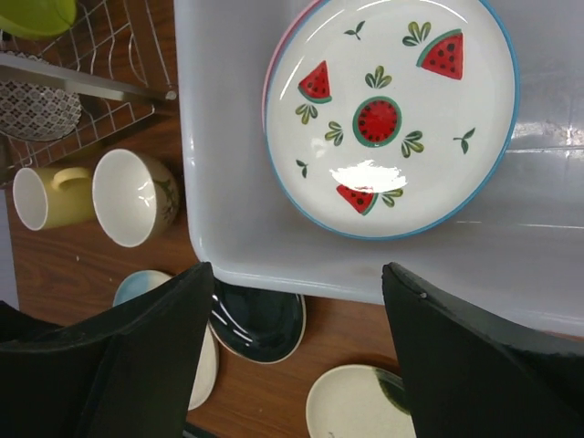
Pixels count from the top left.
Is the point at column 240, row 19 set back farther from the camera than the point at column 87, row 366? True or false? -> True
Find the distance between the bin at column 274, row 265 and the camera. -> Around 27.2cm
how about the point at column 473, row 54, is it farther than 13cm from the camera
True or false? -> True
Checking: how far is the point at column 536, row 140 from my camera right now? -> Around 27.8cm
